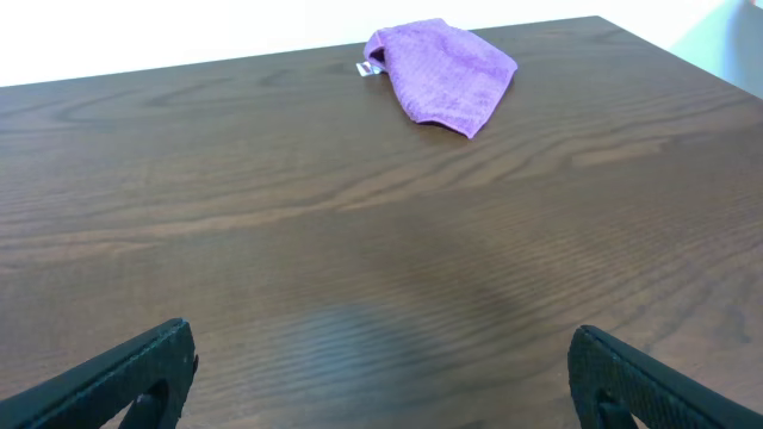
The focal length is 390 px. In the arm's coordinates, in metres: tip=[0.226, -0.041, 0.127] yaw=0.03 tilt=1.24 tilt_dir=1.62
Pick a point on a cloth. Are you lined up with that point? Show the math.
Cloth: at (448, 69)
Spot straight below the gripper: below the picture
Offset right in the picture ≈ 0.077 m
Offset up in the picture ≈ 0.424 m
Picture right, in the arm's axes = (cos(yaw), sin(yaw)) = (cos(0.03), sin(0.03)) = (1.000, 0.030)
Picture up, in the arm's axes = (-sin(yaw), cos(yaw)) = (-0.030, 1.000)
Move = offset right × picture right + offset up × picture up = 0.077 × (1.000, 0.030) + 0.424 × (-0.030, 1.000) = (0.064, 0.426) m
New position = tip + move = (0.226, -0.041) + (0.064, 0.426) = (0.290, 0.385) m
Distance to move = √(0.064² + 0.426²) = 0.431 m
Lined up (within 0.02 m)? 0.431 ≥ 0.02, so no
